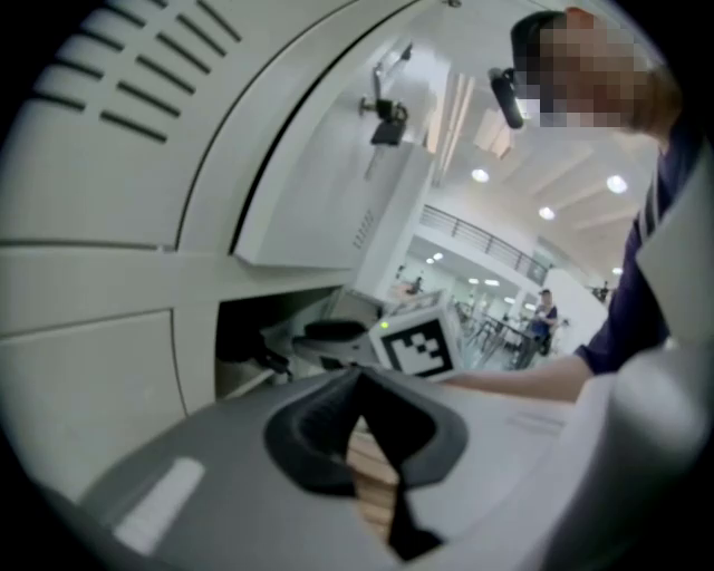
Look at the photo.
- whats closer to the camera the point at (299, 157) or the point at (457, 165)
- The point at (299, 157).
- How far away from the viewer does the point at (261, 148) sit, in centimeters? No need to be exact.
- 7 cm.
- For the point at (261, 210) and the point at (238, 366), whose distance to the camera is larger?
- The point at (238, 366).
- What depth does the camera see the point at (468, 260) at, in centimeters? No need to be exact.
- 541 cm.
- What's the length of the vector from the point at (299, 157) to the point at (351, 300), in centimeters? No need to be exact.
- 28 cm.
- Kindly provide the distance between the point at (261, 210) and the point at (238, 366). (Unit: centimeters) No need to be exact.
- 31 cm.
